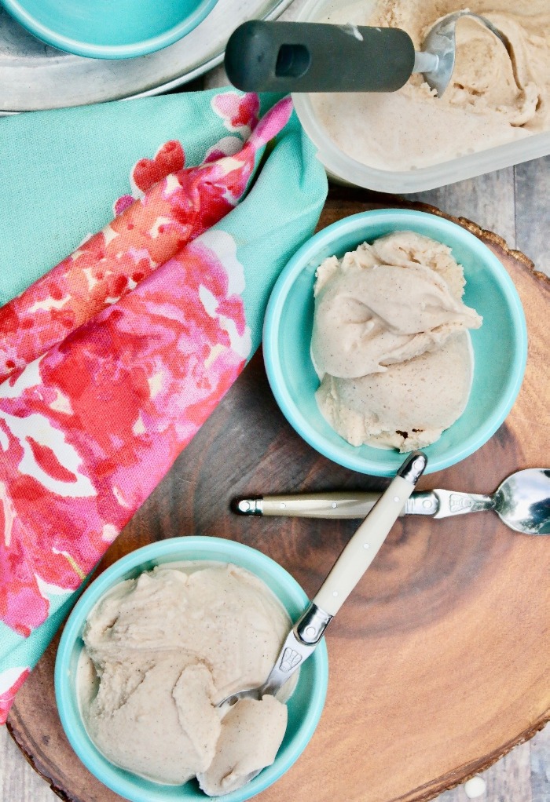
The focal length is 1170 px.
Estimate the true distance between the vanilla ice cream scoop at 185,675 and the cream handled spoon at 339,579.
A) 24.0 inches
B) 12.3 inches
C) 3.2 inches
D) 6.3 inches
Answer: C
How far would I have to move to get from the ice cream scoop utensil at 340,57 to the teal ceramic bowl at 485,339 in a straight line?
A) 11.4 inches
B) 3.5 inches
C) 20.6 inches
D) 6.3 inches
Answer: D
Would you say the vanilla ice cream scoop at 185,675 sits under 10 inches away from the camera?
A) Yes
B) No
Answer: B
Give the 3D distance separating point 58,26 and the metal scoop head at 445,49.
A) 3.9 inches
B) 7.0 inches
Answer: B
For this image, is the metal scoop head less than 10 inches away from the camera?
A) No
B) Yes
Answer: A
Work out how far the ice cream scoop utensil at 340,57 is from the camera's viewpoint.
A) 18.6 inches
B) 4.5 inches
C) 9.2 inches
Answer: A
